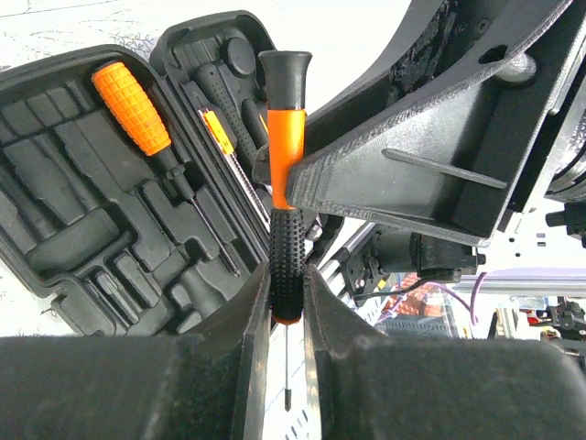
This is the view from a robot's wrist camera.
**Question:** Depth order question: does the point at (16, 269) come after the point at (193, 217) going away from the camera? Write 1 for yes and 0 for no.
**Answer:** 0

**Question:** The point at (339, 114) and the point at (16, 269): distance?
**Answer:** 7.1 in

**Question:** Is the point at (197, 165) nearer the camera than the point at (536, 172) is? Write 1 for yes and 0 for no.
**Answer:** 0

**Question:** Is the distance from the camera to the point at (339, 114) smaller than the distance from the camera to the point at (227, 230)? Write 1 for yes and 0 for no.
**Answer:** 1

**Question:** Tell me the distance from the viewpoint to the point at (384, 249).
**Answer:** 20.3 in

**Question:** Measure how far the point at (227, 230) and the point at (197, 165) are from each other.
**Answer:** 2.3 in

